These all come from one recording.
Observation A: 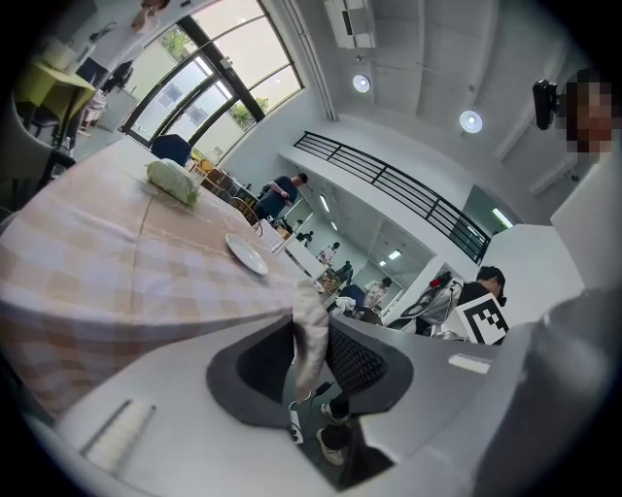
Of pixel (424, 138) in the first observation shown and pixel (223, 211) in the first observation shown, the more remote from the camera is pixel (424, 138) in the first observation shown.
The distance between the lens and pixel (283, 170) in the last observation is 4.67 metres.
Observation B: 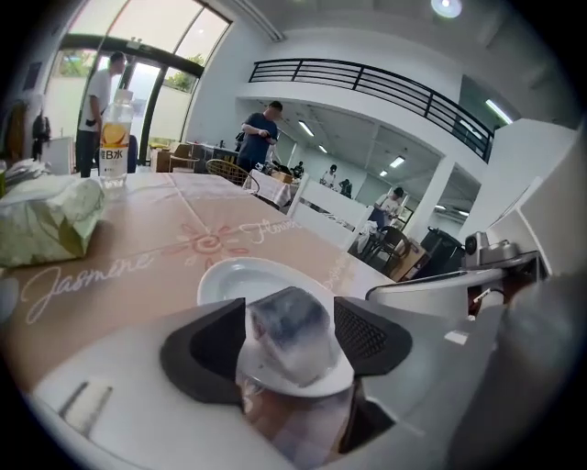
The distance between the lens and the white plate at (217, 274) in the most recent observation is 0.12 metres.
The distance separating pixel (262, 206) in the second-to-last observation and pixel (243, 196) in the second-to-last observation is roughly 1.31 metres.
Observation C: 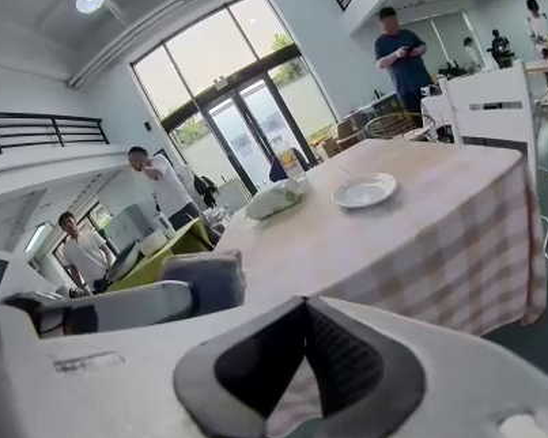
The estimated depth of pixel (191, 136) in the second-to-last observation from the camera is 2.46 metres.
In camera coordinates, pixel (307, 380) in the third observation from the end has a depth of 0.09 metres.
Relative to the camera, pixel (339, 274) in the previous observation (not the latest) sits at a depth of 0.23 metres.
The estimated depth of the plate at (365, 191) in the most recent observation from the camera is 0.40 metres.
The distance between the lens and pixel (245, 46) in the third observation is 3.52 metres.
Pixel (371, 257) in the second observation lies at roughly 2.14 metres from the camera.
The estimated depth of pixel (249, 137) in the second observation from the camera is 1.70 metres.
